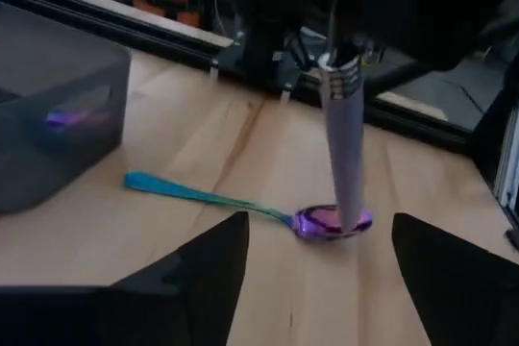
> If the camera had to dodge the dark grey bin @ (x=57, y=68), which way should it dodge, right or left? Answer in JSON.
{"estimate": "right"}
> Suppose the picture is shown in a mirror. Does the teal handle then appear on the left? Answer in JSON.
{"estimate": "no"}
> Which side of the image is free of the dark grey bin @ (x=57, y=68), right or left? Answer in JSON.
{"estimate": "right"}
